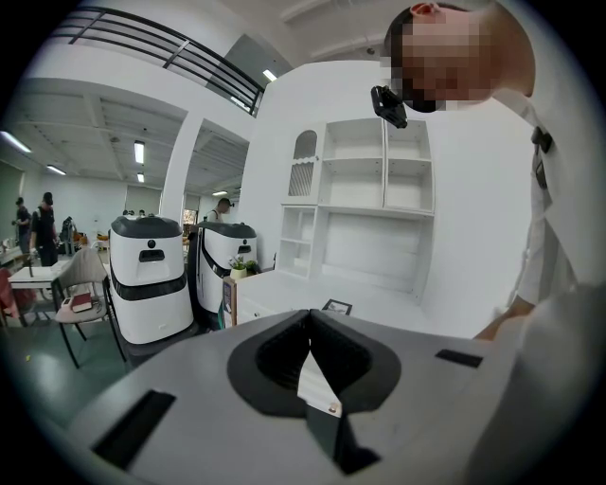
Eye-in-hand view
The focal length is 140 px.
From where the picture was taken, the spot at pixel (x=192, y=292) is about 120.6 cm away.
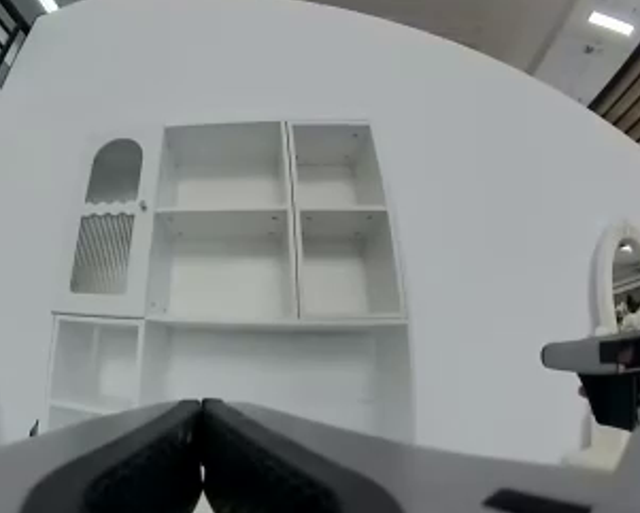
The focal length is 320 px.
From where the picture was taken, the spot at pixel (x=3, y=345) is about 87.5 cm away.
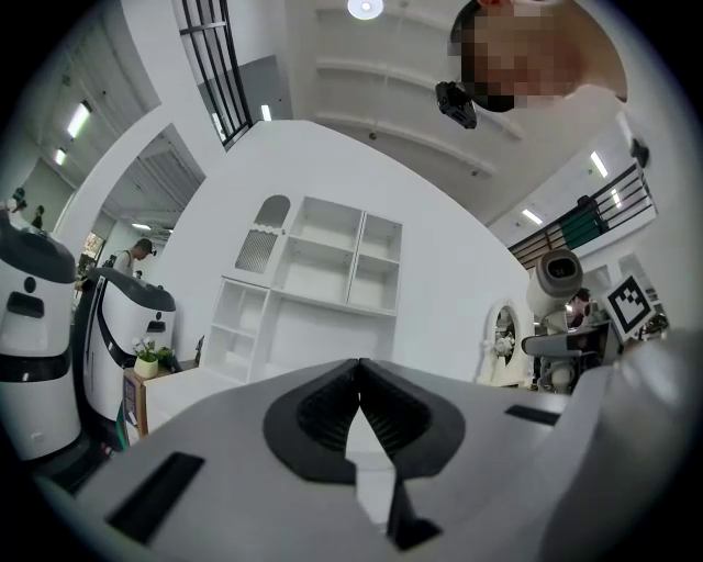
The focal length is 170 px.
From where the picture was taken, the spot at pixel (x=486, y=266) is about 141.6 cm away.
